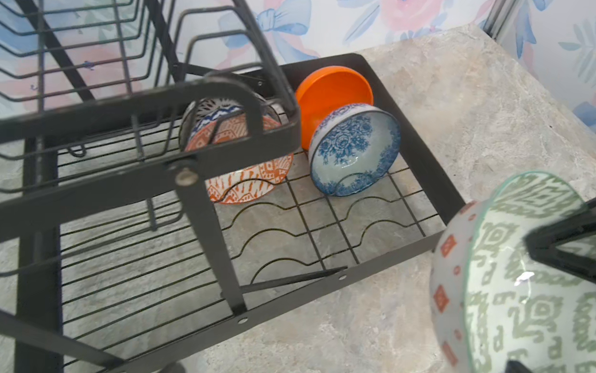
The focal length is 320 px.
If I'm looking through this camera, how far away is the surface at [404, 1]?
Roughly 54.9 cm.
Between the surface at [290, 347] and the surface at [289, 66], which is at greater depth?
The surface at [289, 66].
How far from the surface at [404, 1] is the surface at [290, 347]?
Roughly 54.5 cm.
